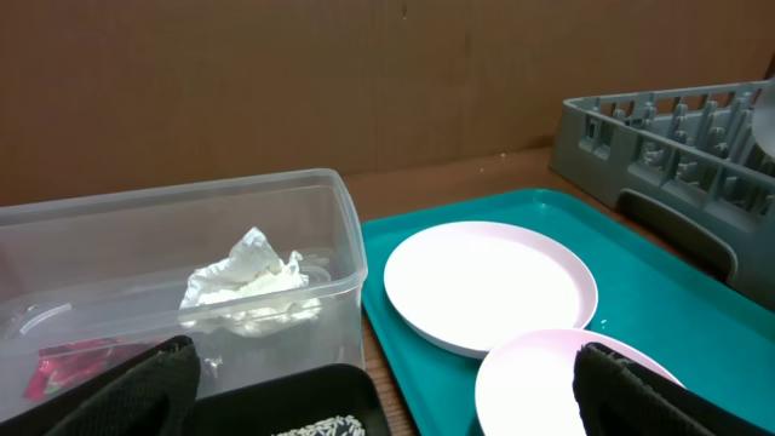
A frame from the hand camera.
Where does the teal tray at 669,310 sit laterally compared with the fingertips?
a: 24.1cm to the left b: 24.1cm to the right
b
Give the distance from the end effector fingertips to the larger plate at 486,282.
a: 29.2cm b: 49.5cm
a
Measured only along the gripper's pointing direction, how far away from the fingertips is the teal tray?
a: 19.7cm b: 9.3cm c: 28.6cm d: 13.5cm
a
